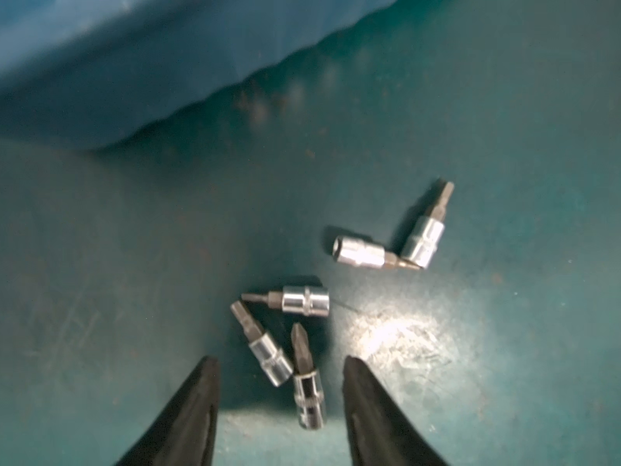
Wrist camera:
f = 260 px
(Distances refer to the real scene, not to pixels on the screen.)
* **straight-line distance point x=252, y=346 to point x=87, y=432:** 3.2 inches
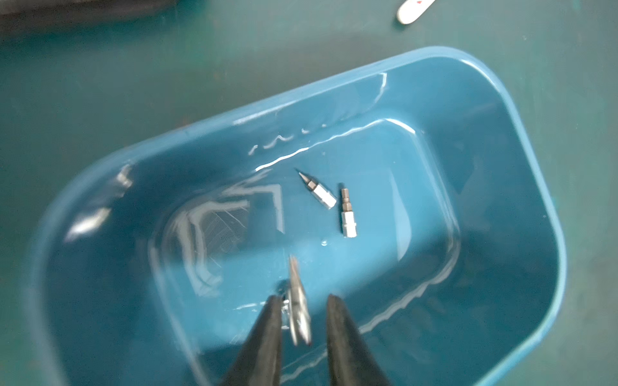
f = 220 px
* **straight-line distance point x=98, y=99 to point x=85, y=284:** 4.4 inches
